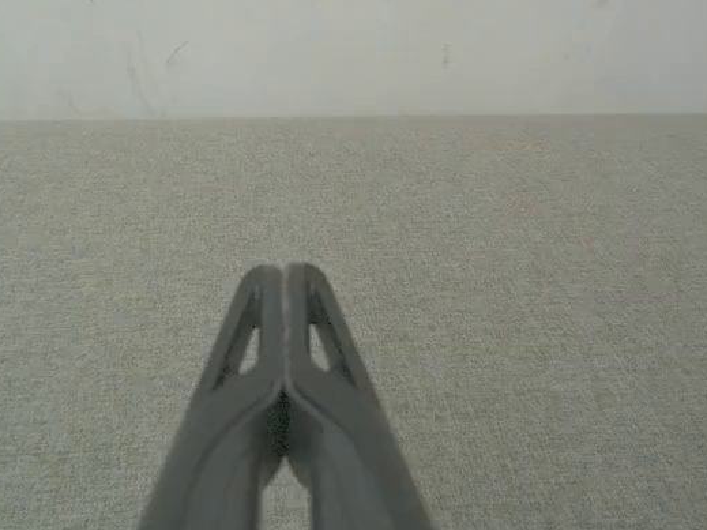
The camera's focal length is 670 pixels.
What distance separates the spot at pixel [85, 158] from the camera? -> 36.4 centimetres
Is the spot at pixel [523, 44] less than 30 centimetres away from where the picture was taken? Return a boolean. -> false
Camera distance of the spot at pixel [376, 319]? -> 26.5 centimetres
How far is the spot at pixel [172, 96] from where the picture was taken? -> 56.1 centimetres
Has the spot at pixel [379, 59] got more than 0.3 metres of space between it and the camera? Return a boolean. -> true
